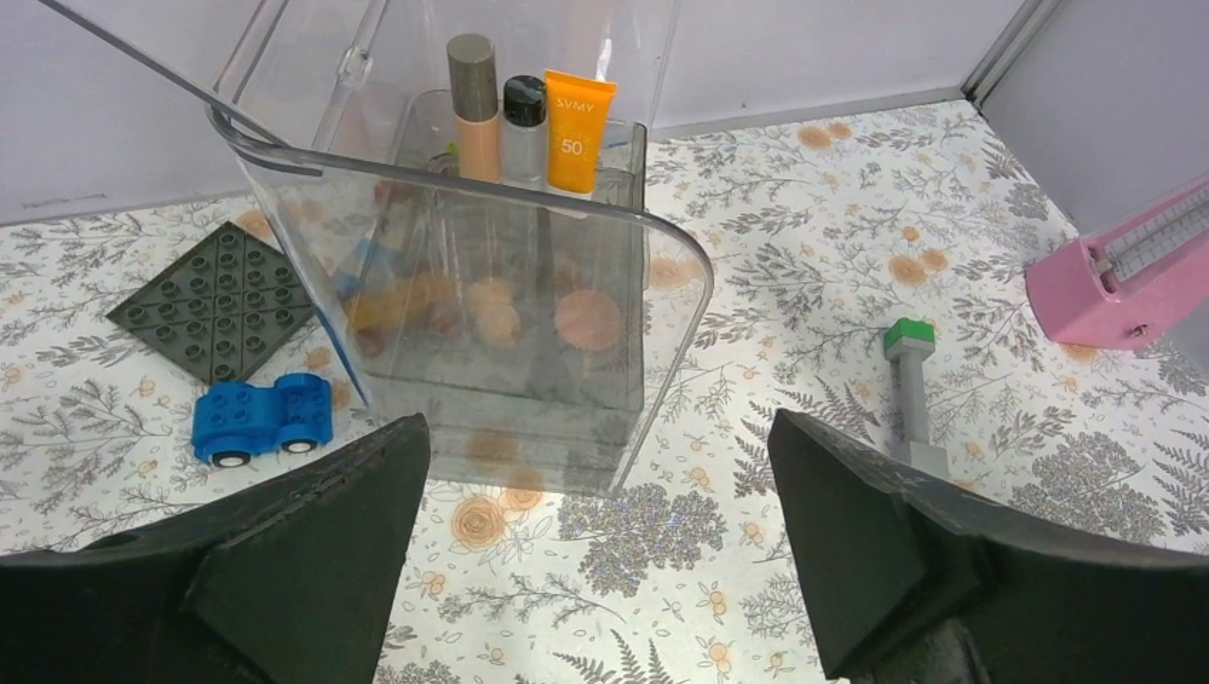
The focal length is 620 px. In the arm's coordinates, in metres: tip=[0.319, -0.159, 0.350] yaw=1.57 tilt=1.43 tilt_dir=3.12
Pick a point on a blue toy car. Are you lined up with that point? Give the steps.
Blue toy car: at (254, 421)
Where the gripper would land if lowered vertically: (543, 623)
Gap right in the image ≈ -0.218 m
Gap up in the image ≈ 0.126 m
Image right, in the arm's axes = (cos(yaw), sin(yaw)) = (cos(1.57), sin(1.57)) = (0.001, 1.000)
Image up, in the arm's axes = (-sin(yaw), cos(yaw)) = (-1.000, 0.001)
Move = gap right × image right + gap up × image up = -0.218 × (0.001, 1.000) + 0.126 × (-1.000, 0.001) = (-0.126, -0.218) m
New position = tip + move = (0.319, -0.159) + (-0.126, -0.218) = (0.193, -0.377) m
Distance to move = √((-0.126)² + (-0.218)²) = 0.252 m
Lined up (within 0.02 m)? 0.252 ≥ 0.02, so no
